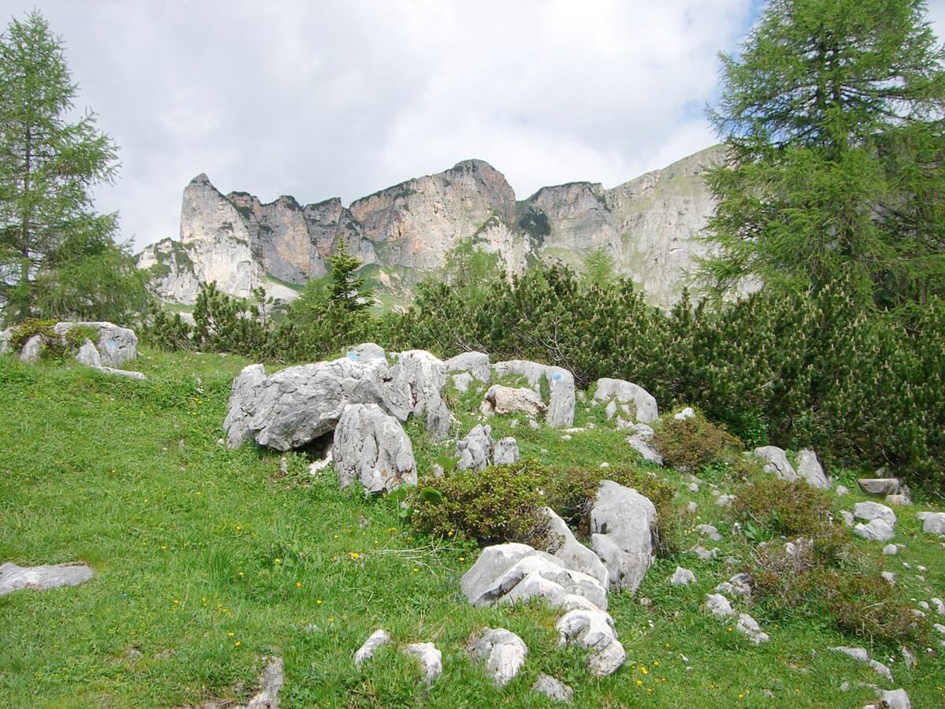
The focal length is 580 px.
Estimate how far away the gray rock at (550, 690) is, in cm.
502.0
